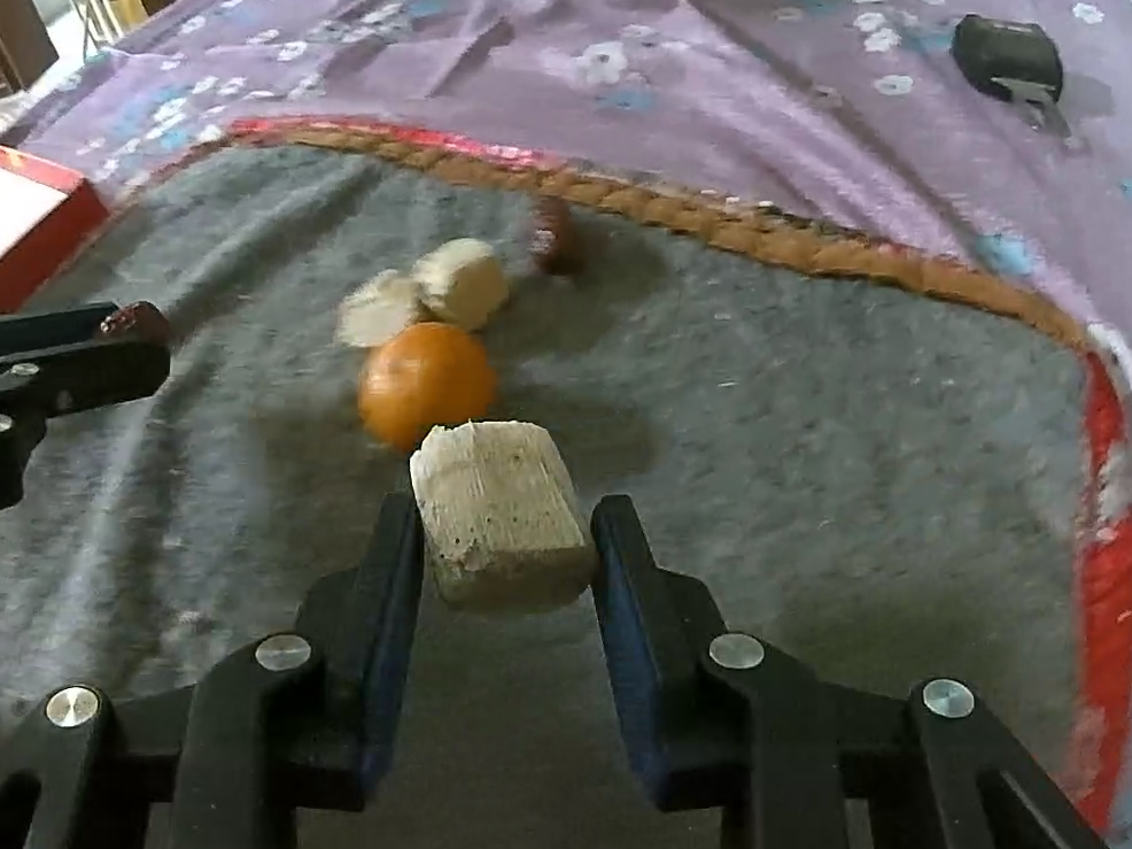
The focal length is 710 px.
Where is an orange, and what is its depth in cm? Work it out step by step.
Pixel: (432, 375)
Edge pixels: (360, 413), (484, 353)
Span in the image = sqrt((484 - 360)^2 + (413 - 353)^2) = 138 px
Physical span: about 3.5 cm
Distance from the camera = focal length * physical span / span in the image = 710 * 3.5 / 138 = 18.0 cm
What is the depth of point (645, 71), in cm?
28.6
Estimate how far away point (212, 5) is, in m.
0.538
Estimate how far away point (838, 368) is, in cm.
17.4
